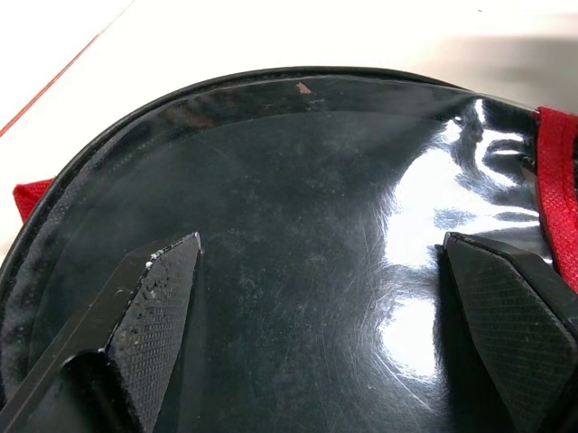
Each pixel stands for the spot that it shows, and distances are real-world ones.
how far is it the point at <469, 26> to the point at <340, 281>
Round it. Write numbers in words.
Seventeen centimetres.
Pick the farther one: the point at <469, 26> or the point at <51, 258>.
The point at <469, 26>.
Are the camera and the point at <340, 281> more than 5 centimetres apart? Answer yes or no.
Yes.
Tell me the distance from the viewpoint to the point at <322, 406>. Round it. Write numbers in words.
Eight centimetres.
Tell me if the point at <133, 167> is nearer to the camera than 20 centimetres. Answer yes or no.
Yes.
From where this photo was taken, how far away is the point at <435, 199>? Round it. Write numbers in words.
Eleven centimetres.
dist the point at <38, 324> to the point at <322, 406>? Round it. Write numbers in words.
Eight centimetres.
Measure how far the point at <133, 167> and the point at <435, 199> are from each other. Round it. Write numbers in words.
Eleven centimetres.
